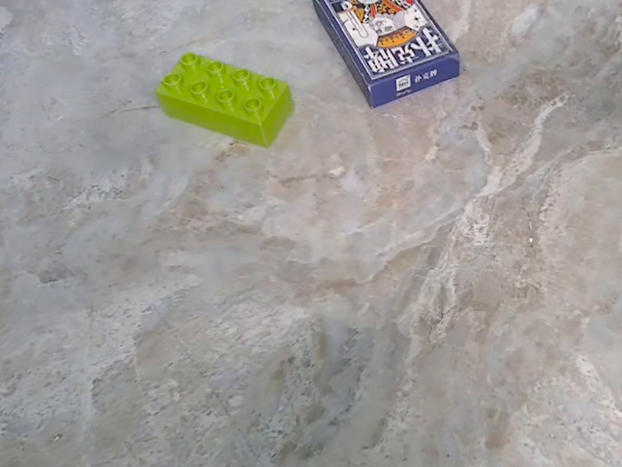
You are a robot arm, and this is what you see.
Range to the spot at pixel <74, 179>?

Measured from the camera, the spot at pixel <74, 179> is 362 millimeters away.

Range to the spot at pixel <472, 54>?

Measured from the camera, the spot at pixel <472, 54> is 364 millimeters away.

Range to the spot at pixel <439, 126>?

Measured from the camera, the spot at pixel <439, 126> is 340 millimeters away.

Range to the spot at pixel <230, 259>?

Measured from the camera, the spot at pixel <230, 259> is 319 millimeters away.

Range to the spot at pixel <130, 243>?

Measured from the camera, the spot at pixel <130, 243> is 335 millimeters away.

